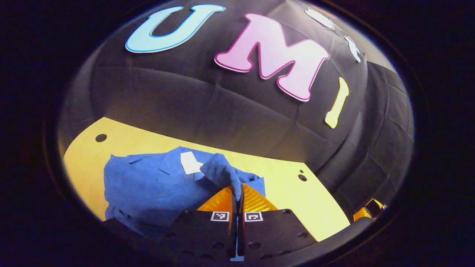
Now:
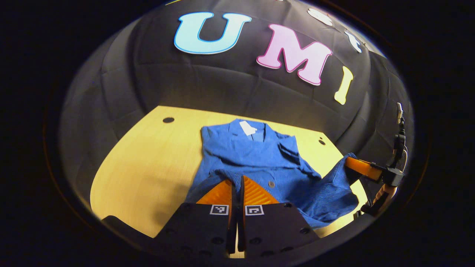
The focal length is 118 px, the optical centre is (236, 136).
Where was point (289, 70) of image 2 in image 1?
[265, 76]
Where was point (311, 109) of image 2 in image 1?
[292, 136]
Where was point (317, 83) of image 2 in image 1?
[306, 98]
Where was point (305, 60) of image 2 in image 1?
[291, 62]
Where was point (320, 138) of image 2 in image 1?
[300, 172]
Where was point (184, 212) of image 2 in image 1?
on the gripper
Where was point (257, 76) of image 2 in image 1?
[214, 83]
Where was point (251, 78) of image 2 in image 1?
[205, 87]
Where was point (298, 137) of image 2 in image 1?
[269, 176]
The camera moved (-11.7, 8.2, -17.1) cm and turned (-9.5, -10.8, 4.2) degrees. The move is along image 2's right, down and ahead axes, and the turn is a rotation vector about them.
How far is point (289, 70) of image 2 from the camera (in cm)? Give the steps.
Same point in image 1: (265, 76)
Lens distortion: too large to triangulate
Depth by eye ≈ 42.2 cm
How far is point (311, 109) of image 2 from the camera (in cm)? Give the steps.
Same point in image 1: (292, 136)
Lens distortion: too large to triangulate
Depth by eye ≈ 57.9 cm
